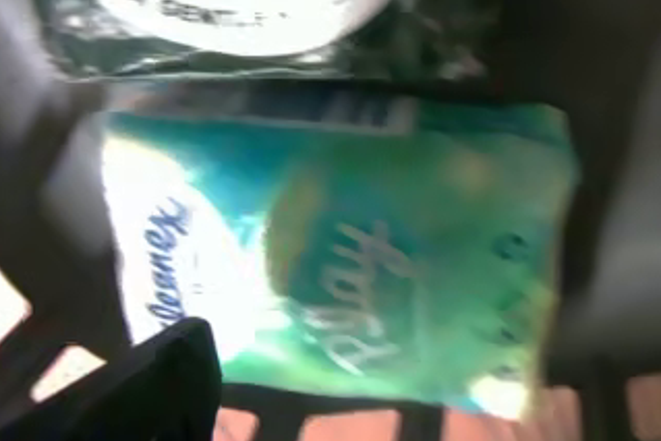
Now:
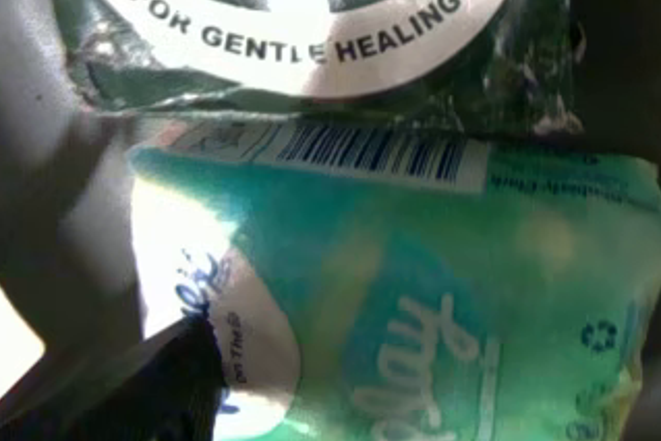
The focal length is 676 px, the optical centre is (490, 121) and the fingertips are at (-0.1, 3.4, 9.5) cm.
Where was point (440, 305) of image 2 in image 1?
[374, 230]
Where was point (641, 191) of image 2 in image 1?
[544, 128]
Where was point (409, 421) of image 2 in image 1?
[355, 335]
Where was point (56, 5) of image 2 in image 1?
out of view
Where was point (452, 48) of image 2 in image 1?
[373, 8]
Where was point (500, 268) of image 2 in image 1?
[425, 195]
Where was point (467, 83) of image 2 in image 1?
[388, 38]
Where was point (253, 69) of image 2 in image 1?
[206, 34]
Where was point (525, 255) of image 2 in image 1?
[446, 184]
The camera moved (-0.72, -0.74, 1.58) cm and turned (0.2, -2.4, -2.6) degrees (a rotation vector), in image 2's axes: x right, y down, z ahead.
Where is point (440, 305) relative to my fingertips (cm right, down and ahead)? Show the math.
In image 1: (374, 230)
Lens distortion: small
With the camera's turn undone = (374, 230) rotated by (-0.2, 2.4, 2.6) degrees = (398, 227)
Shift in y = 227 - 305 = -78 px
Pixels from centre = 227 - 121 = 106 px
Depth = (focal length * move down - pixels from centre * move ahead) / shift = (676 * (-0.74) - 106 * 1.58) / (-78) = (-500.24 - 167.48) / (-78) = -667.72 / (-78) = 8.6 cm
Right of the camera = (x - centre x) * depth / focal length = (440 - 490) * 8.6 / 676 = -0.6 cm
Down from the camera = (y - centre y) * depth / focal length = (305 - 121) * 8.6 / 676 = 2.3 cm
Offset = (right, down, depth) - fingertips = (-0.6, 2.3, 8.6) - (-0.1, 3.4, 9.5) = (-0.5, -1.1, -0.9) cm
Between the fingers? maybe
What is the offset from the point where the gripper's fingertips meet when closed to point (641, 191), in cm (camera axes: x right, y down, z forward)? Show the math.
In image 1: (544, 128)
Lens distortion: small
With the camera's turn undone = (544, 128) rotated by (-0.2, 2.4, 2.6) degrees = (572, 133)
Shift in x = 572 - 641 = -69 px
Pixels from centre = 572 - 490 = 82 px
Depth = (focal length * move right - pixels from centre * move ahead) / shift = (676 * (-0.72) - 82 * 1.58) / (-69) = (-486.72 - 129.56) / (-69) = -616.28 / (-69) = 8.9 cm
Right of the camera = (x - centre x) * depth / focal length = (641 - 490) * 8.9 / 676 = 2.0 cm
Down from the camera = (y - centre y) * depth / focal length = (191 - 121) * 8.9 / 676 = 0.9 cm
Offset = (right, down, depth) - fingertips = (2.0, 0.9, 8.9) - (-0.1, 3.4, 9.5) = (2.1, -2.5, -0.6) cm
Between the fingers? no
